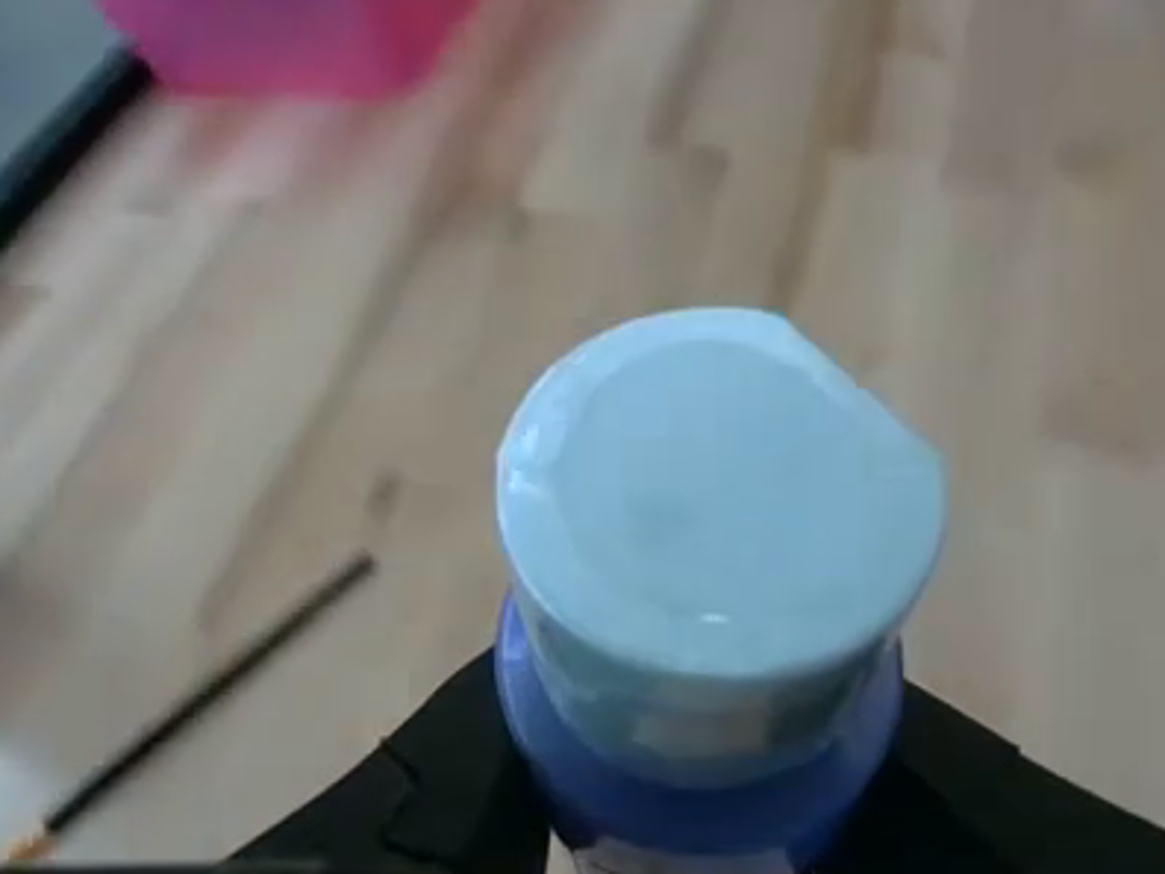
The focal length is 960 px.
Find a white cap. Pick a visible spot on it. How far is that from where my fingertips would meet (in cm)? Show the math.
Where the fingertips would meet: pixel (670, 669), depth ~ 11.0 cm
White cap: pixel (722, 492), depth ~ 5.5 cm
Forward = object depth - fingertip depth = 5.5 - 11.0 = -5.5 cm
Right of the fingertips ~ -0.2 cm
Down from the fingertips ~ -2.0 cm
Distance = sqrt(forward**2 + right**2 + down**2) = sqrt((-5.5)**2 + (-0.2)**2 + (-2.0)**2) = 5.9 cm
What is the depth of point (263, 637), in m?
0.323
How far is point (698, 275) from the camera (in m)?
0.383
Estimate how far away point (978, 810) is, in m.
0.065
